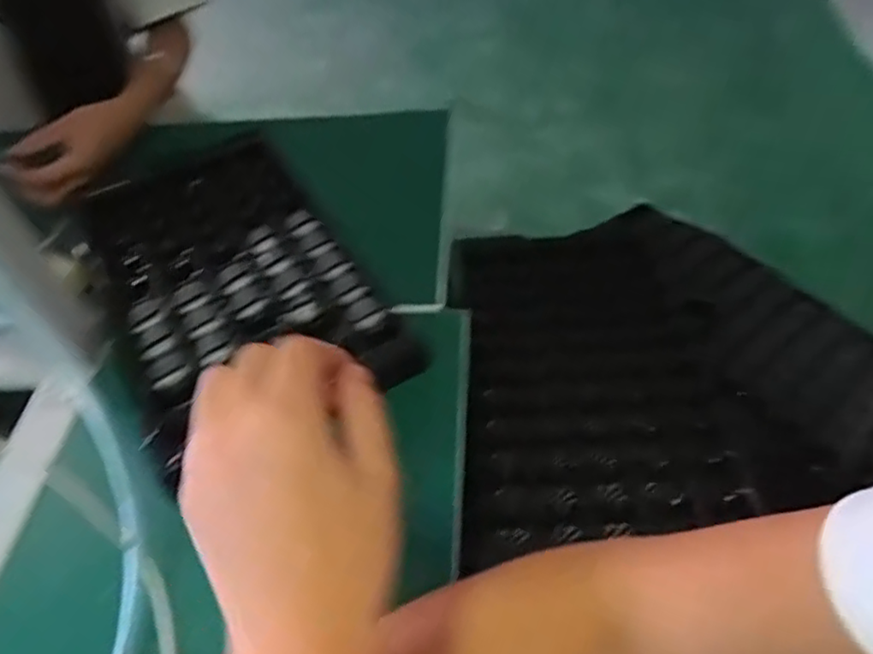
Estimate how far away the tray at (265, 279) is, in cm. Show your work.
Edge pixels: (253, 133), (383, 391)
Physical span ≈ 25.6 cm
Apparent span = √((383 - 253)² + (391 - 133)²) = 289 px
Focal length ≈ 650 px
Depth = focal length × physical span / apparent span = 650 × 25.6 / 289 = 57.6 cm
